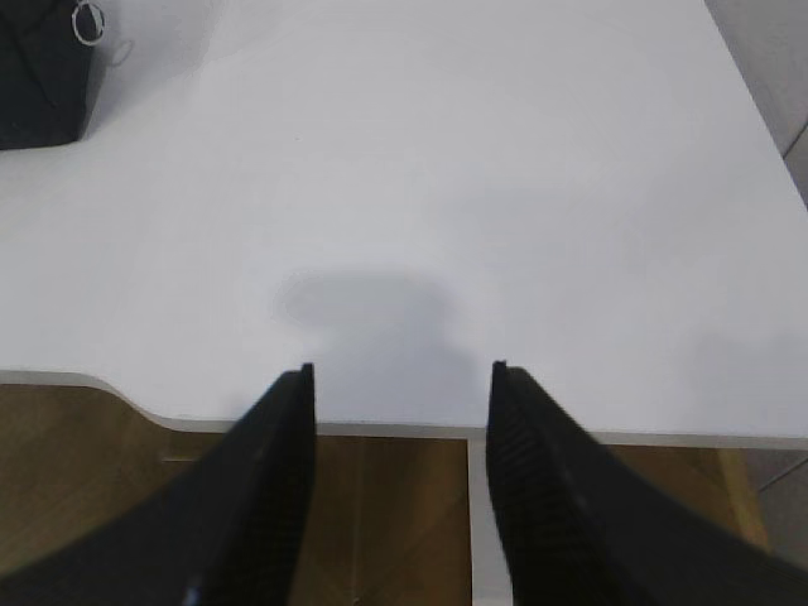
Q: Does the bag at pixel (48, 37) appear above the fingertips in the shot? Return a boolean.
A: true
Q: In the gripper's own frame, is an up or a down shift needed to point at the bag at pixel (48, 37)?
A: up
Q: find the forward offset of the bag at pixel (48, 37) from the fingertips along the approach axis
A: ~13.6 in
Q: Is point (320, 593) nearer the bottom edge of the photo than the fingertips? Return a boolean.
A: true
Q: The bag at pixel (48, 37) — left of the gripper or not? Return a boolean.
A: true
